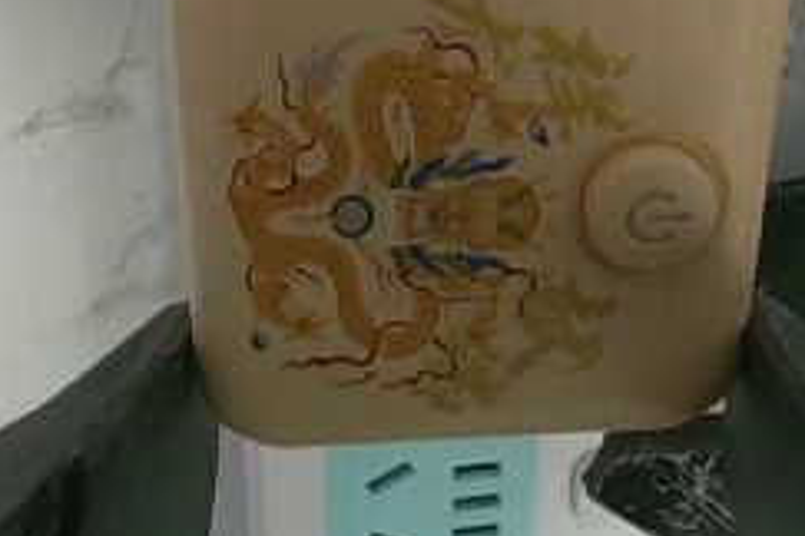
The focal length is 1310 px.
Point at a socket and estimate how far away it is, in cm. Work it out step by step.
Position in the image: (438, 514)
Opposite edges: (330, 524), (535, 512)
Apparent size = √((535 - 330)² + (524 - 512)²) = 205 px
Physical size ≈ 3.3 cm
Distance from the camera = focal length × physical size / apparent size = 1310 × 3.3 / 205 = 21.1 cm
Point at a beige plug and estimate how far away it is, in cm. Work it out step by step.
Position in the image: (482, 34)
Opposite edges: (180, 125), (770, 125)
Apparent size = 770 - 180 = 590 px
Physical size ≈ 5.5 cm
Distance from the camera = focal length × physical size / apparent size = 1310 × 5.5 / 590 = 12.2 cm
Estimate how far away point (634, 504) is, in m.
0.188
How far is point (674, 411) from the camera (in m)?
0.134
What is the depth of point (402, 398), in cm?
12.8
